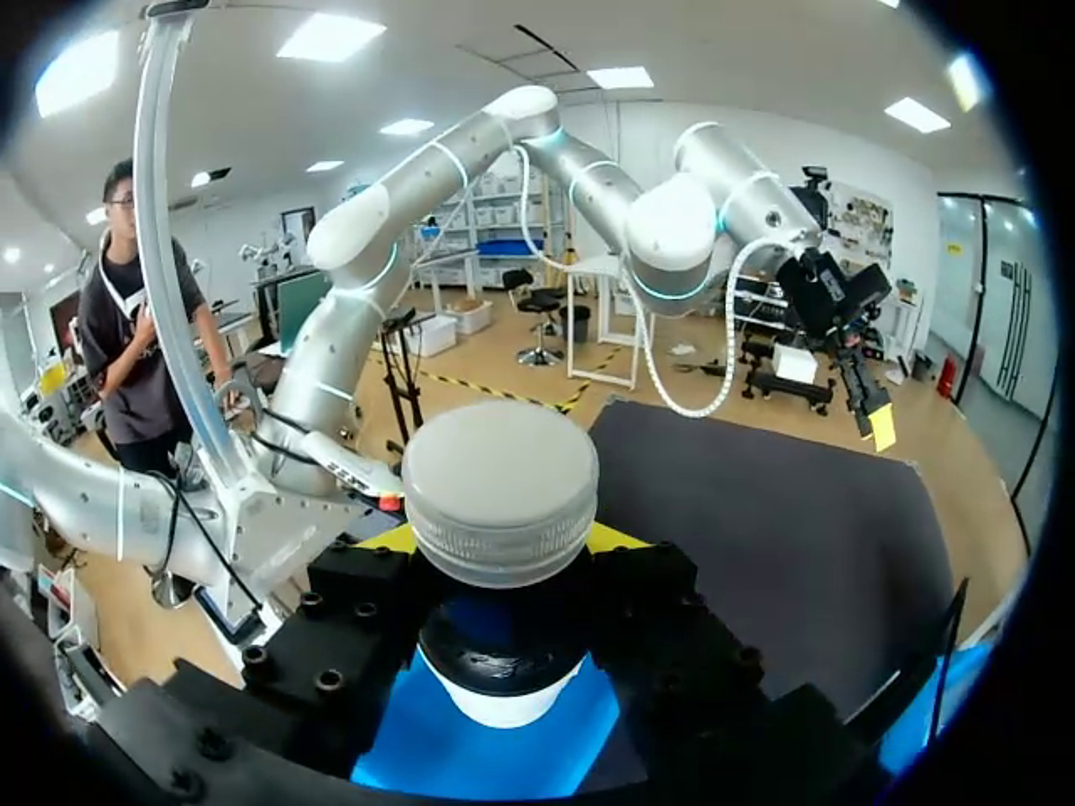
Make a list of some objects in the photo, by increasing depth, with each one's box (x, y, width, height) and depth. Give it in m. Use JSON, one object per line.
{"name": "white box", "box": [773, 344, 45, 41], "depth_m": 1.819}
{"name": "white table", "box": [566, 255, 79, 135], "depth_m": 2.058}
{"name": "black stool", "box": [502, 269, 62, 97], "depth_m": 2.444}
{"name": "white box", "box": [448, 301, 44, 33], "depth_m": 3.097}
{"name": "white box", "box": [613, 292, 22, 24], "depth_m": 3.136}
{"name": "metal storage shelf", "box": [415, 170, 153, 126], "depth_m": 4.071}
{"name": "white box", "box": [477, 267, 25, 22], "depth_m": 4.298}
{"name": "white box", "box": [438, 267, 27, 18], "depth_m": 4.483}

